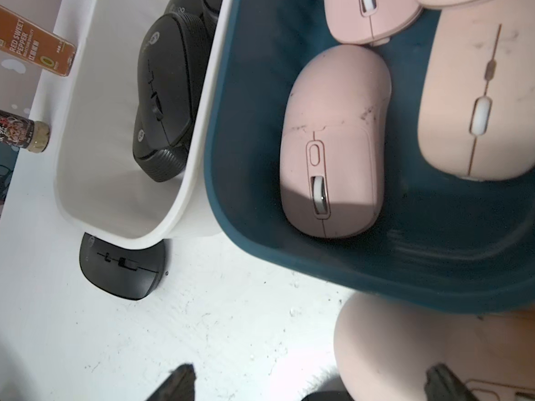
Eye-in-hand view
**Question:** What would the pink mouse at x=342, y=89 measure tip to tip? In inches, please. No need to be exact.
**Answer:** I'd put the pink mouse at x=342, y=89 at 4 in.

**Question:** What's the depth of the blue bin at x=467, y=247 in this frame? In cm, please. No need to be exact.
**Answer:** That's 15 cm.

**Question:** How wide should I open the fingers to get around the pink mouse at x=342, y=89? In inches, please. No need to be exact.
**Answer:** Looks like 2 in.

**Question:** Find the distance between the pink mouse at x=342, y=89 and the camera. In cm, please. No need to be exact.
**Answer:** It's roughly 16 cm from the lens.

